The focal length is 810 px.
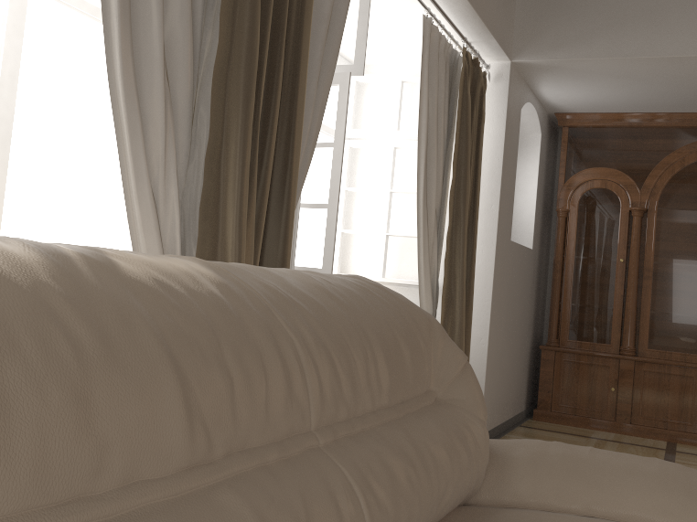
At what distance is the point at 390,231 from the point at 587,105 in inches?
73.6

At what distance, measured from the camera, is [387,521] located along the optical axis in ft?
3.81

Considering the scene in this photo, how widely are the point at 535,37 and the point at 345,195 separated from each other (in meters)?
1.49

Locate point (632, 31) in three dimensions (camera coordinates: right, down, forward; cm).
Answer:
(161, -131, 467)

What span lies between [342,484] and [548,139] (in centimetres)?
560

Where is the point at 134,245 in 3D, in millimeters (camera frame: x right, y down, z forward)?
(-544, -39, 2032)

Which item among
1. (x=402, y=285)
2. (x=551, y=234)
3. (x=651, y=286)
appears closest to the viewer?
(x=402, y=285)

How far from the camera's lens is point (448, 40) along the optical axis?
15.1ft

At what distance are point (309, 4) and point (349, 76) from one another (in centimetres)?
98

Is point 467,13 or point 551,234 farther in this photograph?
point 551,234

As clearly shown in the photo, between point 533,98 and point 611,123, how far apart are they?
0.76 meters

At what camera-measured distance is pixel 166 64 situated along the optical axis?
207cm

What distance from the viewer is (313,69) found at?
2.78m

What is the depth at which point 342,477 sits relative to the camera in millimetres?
1097

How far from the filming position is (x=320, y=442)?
114 centimetres

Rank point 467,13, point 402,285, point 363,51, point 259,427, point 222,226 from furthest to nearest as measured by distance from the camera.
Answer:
point 402,285 > point 467,13 > point 363,51 > point 222,226 > point 259,427

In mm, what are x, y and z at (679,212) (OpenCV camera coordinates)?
(2332, -346, 5872)

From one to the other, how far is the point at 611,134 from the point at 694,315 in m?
1.42

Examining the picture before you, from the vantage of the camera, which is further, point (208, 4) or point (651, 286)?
point (651, 286)

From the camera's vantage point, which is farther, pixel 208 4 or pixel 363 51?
pixel 363 51

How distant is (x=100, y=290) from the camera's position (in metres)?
0.85

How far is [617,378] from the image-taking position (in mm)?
5923

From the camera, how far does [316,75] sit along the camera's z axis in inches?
110
